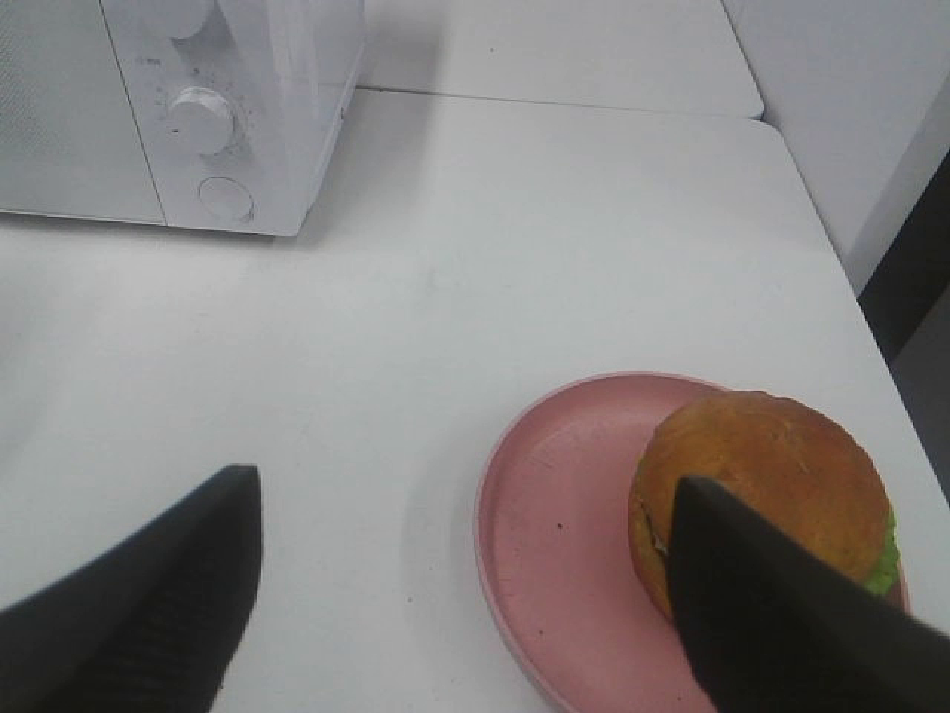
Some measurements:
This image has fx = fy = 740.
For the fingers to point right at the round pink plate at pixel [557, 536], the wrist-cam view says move down.
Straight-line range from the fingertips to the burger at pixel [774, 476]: 8.7 in.
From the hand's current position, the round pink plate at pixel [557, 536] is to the right.
